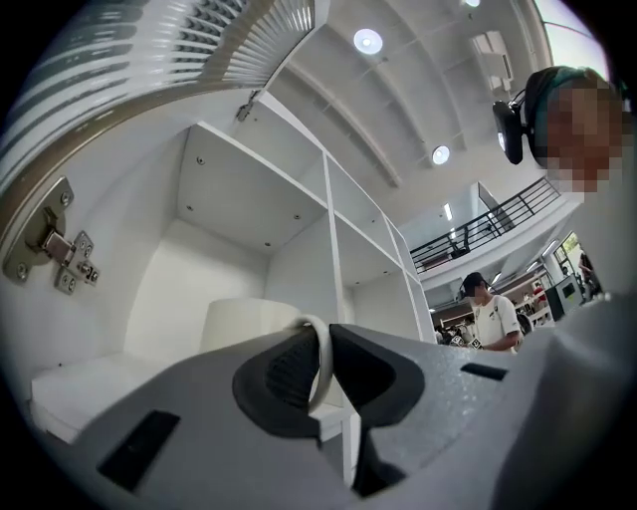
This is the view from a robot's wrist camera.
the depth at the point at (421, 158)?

3.50 metres

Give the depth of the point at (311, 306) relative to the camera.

0.22 metres

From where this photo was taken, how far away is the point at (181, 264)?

0.25 metres

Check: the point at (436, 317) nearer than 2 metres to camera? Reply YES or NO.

NO

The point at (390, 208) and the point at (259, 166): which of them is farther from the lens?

the point at (390, 208)

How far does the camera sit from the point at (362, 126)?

3.03 metres

